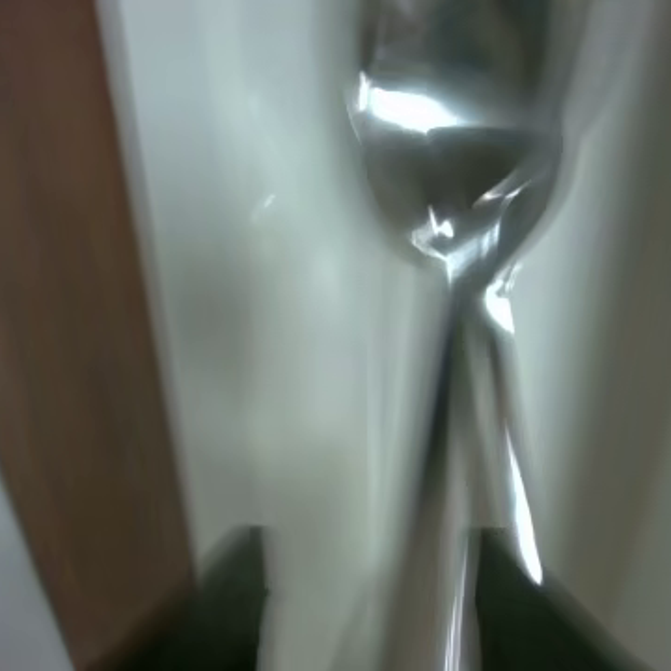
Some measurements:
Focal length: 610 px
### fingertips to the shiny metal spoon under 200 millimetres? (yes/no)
yes

